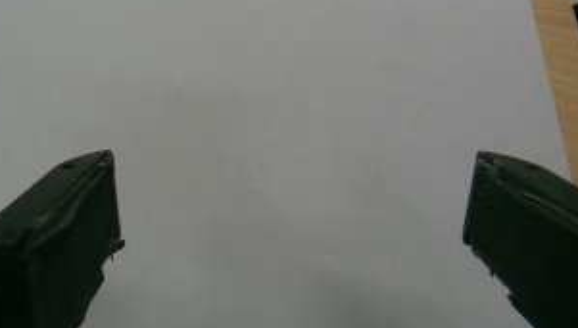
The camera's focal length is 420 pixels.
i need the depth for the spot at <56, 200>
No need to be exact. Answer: 7 centimeters from the camera.
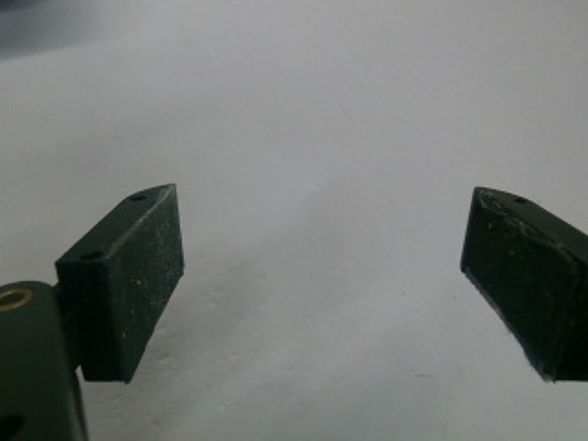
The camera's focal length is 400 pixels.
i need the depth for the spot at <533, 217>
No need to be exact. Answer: 9 centimeters from the camera.
